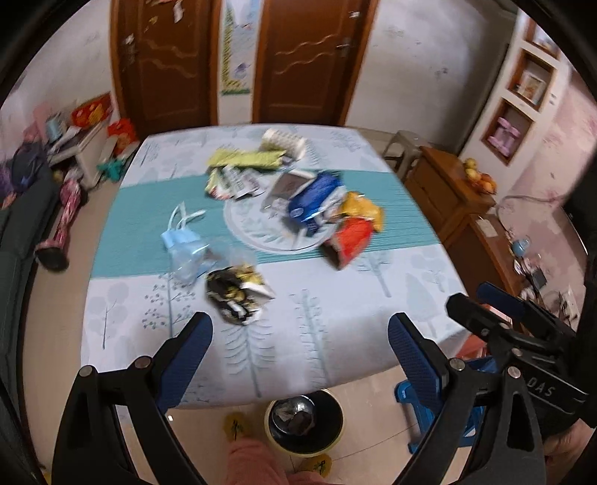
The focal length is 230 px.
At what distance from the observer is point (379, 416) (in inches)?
28.94

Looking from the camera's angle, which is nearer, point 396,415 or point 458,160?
point 396,415

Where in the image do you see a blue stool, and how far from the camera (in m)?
(425,414), 0.605 m

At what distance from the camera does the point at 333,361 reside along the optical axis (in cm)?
26.1

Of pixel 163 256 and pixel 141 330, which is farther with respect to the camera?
pixel 163 256

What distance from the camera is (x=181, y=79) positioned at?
133.7 cm

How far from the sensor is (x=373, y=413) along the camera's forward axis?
74.3 cm

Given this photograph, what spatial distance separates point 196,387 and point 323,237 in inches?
11.33

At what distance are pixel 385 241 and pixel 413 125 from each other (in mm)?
2523

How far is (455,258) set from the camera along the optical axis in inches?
46.83

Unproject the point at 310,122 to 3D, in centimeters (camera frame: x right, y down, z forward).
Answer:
(13.4, -131.1, 204.9)

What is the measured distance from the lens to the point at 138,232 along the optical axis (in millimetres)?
326

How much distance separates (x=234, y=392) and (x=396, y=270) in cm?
30.0

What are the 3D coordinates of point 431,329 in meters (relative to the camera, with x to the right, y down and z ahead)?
(0.206, 0.119, 0.297)

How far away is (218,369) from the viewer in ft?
0.773

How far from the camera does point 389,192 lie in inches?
18.74

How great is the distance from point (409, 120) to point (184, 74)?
2304 mm

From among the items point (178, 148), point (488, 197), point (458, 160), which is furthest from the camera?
point (458, 160)
